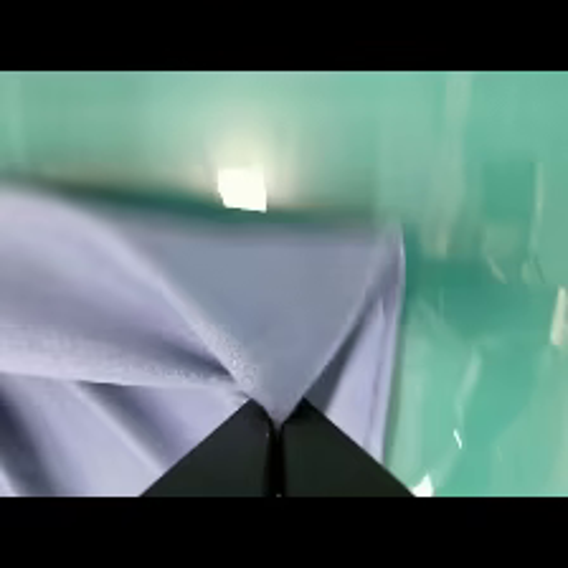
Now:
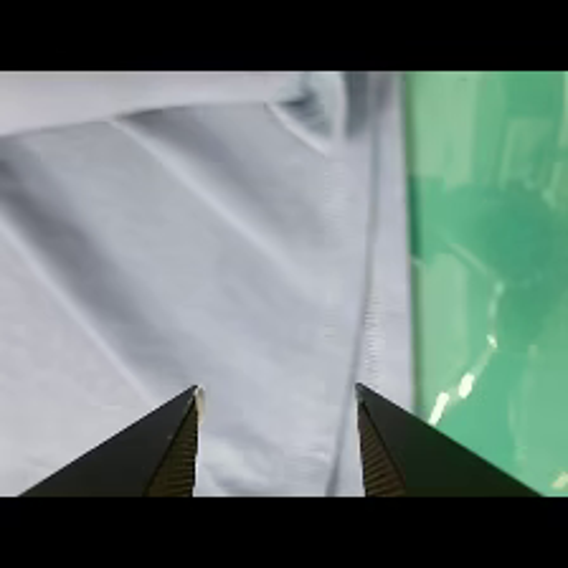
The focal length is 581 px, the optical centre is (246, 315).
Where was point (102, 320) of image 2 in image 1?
out of view
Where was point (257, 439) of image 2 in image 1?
out of view
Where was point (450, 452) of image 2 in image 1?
on the gripper
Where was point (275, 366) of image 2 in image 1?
out of view
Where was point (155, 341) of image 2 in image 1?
out of view
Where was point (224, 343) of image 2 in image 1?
out of view
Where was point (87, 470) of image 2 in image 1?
on the gripper
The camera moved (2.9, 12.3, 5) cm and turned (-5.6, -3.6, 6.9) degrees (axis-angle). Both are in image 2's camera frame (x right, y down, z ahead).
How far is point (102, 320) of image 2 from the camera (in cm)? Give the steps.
In image 1: out of view, so can't triangulate
Estimated depth ≈ 31.9 cm
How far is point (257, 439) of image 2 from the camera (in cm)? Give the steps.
In image 1: out of view, so can't triangulate
Estimated depth ≈ 31.4 cm
